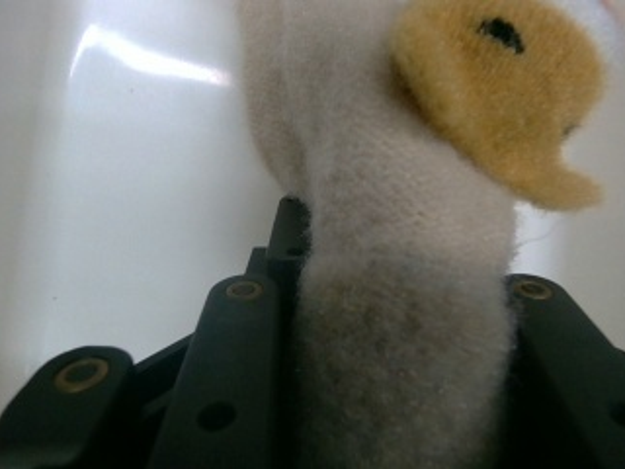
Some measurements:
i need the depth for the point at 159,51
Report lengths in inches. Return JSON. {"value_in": 5.5}
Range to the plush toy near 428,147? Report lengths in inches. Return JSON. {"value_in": 2.9}
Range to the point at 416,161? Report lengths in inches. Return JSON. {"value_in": 2.9}
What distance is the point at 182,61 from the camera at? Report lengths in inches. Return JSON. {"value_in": 5.5}
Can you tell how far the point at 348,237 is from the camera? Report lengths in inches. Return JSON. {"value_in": 2.9}
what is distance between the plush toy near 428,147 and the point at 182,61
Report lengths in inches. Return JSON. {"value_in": 4.0}
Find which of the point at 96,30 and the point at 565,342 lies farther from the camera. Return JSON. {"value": "point at 96,30"}
